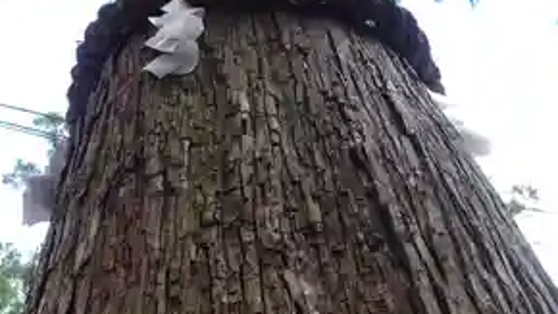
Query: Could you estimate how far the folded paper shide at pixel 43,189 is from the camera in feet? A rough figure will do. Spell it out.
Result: Thirteen feet
